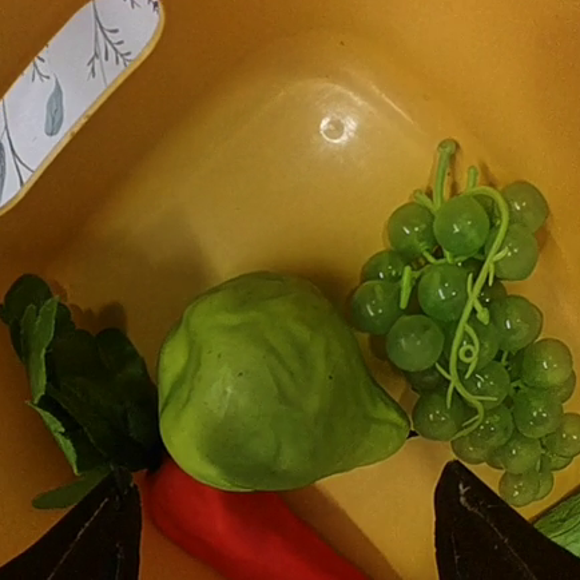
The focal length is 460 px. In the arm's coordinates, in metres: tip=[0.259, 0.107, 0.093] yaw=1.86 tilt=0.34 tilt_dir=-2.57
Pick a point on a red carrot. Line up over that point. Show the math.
Red carrot: pixel (249, 536)
Going straight down, the gripper lands at: (291, 453)
Error right in the picture ~ -0.020 m
Error up in the picture ~ -0.060 m
Picture right, in the arm's axes = (cos(yaw), sin(yaw)) = (cos(1.86), sin(1.86)) = (-0.285, 0.958)
Picture up, in the arm's axes = (-sin(yaw), cos(yaw)) = (-0.958, -0.285)
Move = error right * picture right + error up * picture up = -0.020 * (-0.285, 0.958) + (-0.060) * (-0.958, -0.285) = (0.063, -0.002) m
New position = tip + move = (0.259, 0.107) + (0.063, -0.002) = (0.322, 0.105) m
Length of the move = sqrt(0.063**2 + (-0.002)**2) = 0.063 m
Lined up to begin with (within 0.02 m)? 0.063 >= 0.02, so no
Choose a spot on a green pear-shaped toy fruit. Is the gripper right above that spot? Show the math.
Green pear-shaped toy fruit: pixel (273, 405)
Going straight down, the gripper lands at: (291, 453)
Error right in the picture ~ -0.004 m
Error up in the picture ~ 0.014 m
Picture right, in the arm's axes = (cos(yaw), sin(yaw)) = (cos(1.86), sin(1.86)) = (-0.285, 0.958)
Picture up, in the arm's axes = (-sin(yaw), cos(yaw)) = (-0.958, -0.285)
Move = error right * picture right + error up * picture up = -0.004 * (-0.285, 0.958) + 0.014 * (-0.958, -0.285) = (-0.012, -0.008) m
New position = tip + move = (0.259, 0.107) + (-0.012, -0.008) = (0.247, 0.099) m
Length of the move = sqrt((-0.012)**2 + (-0.008)**2) = 0.014 m
Lined up (within 0.02 m)? 0.014 < 0.02, so yes
